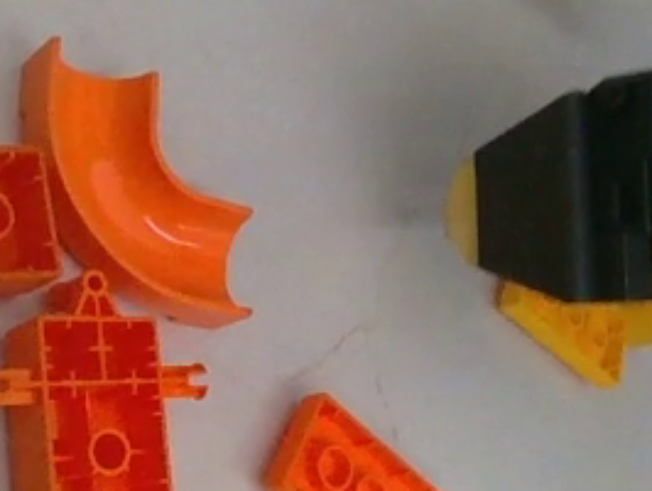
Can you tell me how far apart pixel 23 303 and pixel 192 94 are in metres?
0.088

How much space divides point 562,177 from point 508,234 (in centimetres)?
2.4

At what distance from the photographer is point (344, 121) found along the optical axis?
332 millimetres

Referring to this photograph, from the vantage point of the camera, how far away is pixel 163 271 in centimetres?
25.2

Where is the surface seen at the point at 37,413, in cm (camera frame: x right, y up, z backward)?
(-6.4, -3.8, -21.1)

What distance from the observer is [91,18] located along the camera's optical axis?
0.898ft

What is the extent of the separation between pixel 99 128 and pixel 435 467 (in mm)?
156

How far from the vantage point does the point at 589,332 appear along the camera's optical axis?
377 mm

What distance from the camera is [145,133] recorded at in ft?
0.835

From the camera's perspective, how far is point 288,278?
297mm

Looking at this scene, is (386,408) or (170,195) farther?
(386,408)

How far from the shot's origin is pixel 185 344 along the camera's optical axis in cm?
26.5

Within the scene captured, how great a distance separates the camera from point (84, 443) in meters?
0.215

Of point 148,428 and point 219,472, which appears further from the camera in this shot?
point 219,472

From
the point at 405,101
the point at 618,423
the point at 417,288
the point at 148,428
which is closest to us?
the point at 148,428

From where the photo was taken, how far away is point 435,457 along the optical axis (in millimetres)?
319

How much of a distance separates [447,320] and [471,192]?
62 millimetres

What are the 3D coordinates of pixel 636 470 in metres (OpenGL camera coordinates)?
(0.126, -0.092, -0.394)

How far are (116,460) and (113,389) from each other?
0.054ft

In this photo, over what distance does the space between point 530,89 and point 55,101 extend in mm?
236

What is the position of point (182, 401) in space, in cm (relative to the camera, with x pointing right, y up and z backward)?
(-3.9, -4.3, -26.0)

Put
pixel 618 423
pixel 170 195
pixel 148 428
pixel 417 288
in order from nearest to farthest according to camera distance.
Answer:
1. pixel 148 428
2. pixel 170 195
3. pixel 417 288
4. pixel 618 423
